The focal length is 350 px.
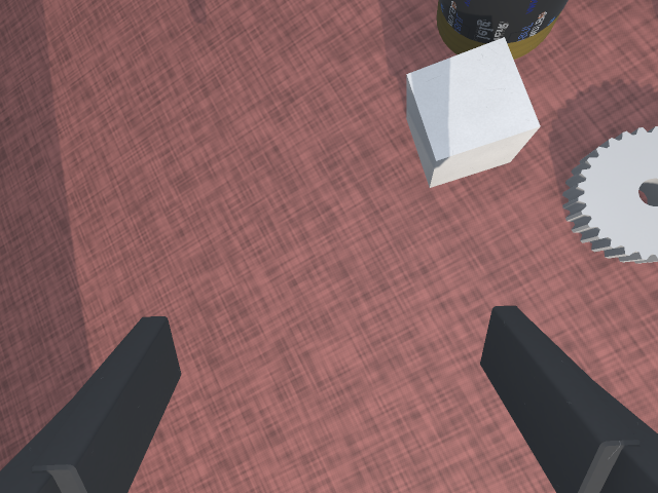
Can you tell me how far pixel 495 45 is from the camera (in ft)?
0.455

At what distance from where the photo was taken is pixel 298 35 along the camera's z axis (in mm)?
202

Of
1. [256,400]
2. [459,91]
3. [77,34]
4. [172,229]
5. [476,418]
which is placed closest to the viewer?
[459,91]

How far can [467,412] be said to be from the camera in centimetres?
16.2

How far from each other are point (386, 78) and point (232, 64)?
3.62 inches

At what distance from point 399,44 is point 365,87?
0.029 meters

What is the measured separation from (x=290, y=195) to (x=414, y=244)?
71 millimetres

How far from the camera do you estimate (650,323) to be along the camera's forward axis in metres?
0.151

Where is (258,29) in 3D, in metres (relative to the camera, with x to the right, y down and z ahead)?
(-0.042, -0.128, 0.208)

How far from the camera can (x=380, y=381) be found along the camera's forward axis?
0.172m

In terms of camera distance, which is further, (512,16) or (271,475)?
(271,475)

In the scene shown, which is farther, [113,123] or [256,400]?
[113,123]

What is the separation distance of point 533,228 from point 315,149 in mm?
116

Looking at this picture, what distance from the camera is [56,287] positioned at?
218 millimetres

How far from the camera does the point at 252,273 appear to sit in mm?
192

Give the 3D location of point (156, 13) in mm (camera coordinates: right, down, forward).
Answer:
(-110, -149, 225)

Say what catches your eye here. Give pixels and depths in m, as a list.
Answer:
- gear (616, 197): 0.145 m
- block (469, 113): 0.138 m

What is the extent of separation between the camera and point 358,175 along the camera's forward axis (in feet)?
0.608
